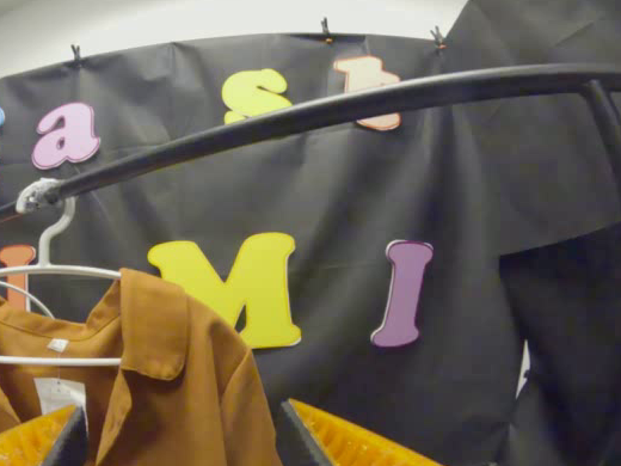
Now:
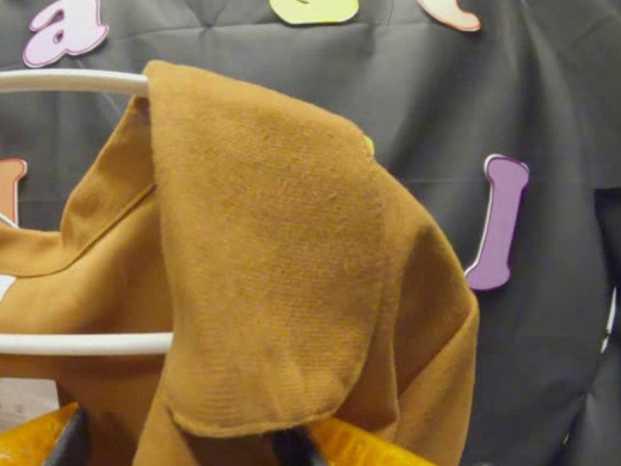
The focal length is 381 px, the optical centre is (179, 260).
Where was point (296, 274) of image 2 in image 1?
[160, 339]
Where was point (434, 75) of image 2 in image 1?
[352, 177]
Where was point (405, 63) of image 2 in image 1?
[328, 170]
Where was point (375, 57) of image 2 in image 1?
[304, 166]
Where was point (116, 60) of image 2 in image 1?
[103, 166]
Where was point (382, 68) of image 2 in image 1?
[308, 175]
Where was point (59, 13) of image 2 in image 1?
[60, 120]
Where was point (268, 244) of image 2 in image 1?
[152, 331]
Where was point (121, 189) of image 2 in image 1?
[113, 309]
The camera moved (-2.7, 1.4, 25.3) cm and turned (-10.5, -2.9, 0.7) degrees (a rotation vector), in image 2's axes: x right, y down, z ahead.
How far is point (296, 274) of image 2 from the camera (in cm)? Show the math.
Match in image 1: (160, 339)
Lens distortion: too large to triangulate
Depth by eye ~ 8.8 cm
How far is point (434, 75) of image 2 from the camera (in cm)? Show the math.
Match in image 1: (352, 177)
Lens distortion: too large to triangulate
Depth by eye ~ 55.3 cm
